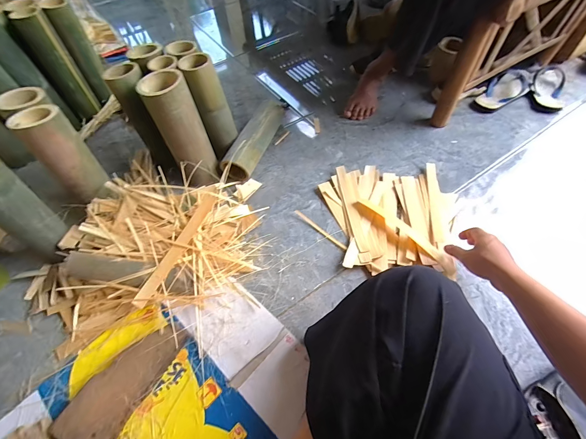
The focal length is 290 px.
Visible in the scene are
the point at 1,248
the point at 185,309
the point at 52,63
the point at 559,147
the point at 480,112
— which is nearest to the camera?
the point at 185,309

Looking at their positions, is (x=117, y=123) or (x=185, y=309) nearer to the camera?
(x=185, y=309)

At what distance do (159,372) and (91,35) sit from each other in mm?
1570

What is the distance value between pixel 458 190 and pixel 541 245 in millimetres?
1074

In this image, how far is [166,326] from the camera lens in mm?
581

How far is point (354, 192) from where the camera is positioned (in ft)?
2.55

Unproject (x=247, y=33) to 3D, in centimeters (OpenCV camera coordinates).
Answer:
(-28.9, -118.7, 187.3)

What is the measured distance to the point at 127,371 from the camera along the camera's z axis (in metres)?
0.53

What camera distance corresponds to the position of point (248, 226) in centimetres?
73.2

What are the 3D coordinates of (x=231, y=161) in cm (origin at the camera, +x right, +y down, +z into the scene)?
(-15.9, -15.1, 75.9)

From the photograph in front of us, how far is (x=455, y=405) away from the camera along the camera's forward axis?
33.8 centimetres

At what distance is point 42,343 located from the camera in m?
0.61

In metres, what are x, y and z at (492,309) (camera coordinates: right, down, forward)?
(0.411, 0.185, 0.605)

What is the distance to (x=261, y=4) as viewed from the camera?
1898 millimetres

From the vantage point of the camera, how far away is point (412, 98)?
101.9 centimetres

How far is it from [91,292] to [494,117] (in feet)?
4.00

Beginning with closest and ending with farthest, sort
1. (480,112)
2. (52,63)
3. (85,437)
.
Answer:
(85,437), (52,63), (480,112)

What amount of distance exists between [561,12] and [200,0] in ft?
5.70

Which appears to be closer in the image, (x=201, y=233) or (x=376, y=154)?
(x=201, y=233)

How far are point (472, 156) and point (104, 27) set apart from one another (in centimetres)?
169.5

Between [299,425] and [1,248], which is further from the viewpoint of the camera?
[1,248]

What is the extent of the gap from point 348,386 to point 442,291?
0.575ft

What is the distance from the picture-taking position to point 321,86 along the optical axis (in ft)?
5.39
